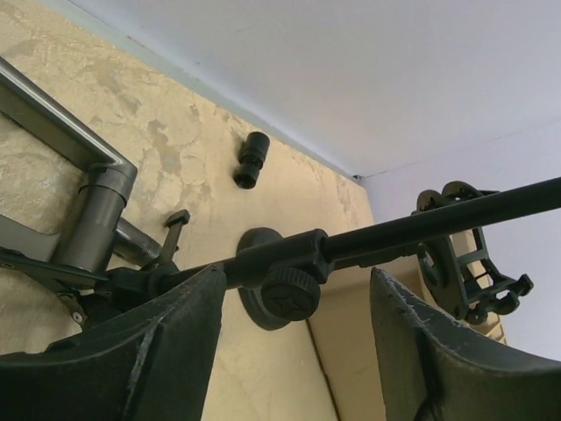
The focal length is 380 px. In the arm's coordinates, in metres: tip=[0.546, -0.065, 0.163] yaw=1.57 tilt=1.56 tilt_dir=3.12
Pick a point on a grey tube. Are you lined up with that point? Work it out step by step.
Grey tube: at (28, 114)
Where the gripper would land if lowered straight down: (297, 275)
Error right in the image ≈ -0.078 m
Error up in the image ≈ 0.096 m
Image right, in the arm's axes = (cos(yaw), sin(yaw)) = (cos(1.57), sin(1.57)) = (0.001, 1.000)
Image up, in the arm's axes = (-sin(yaw), cos(yaw)) = (-1.000, 0.001)
Move = error right × image right + error up × image up = -0.078 × (0.001, 1.000) + 0.096 × (-1.000, 0.001) = (-0.096, -0.078) m
Goal = tip + move = (0.546, -0.065) + (-0.096, -0.078) = (0.450, -0.143) m
Distance to move = √((-0.096)² + (-0.078)²) = 0.124 m
Lined up (within 0.02 m)? 0.124 ≥ 0.02, so no
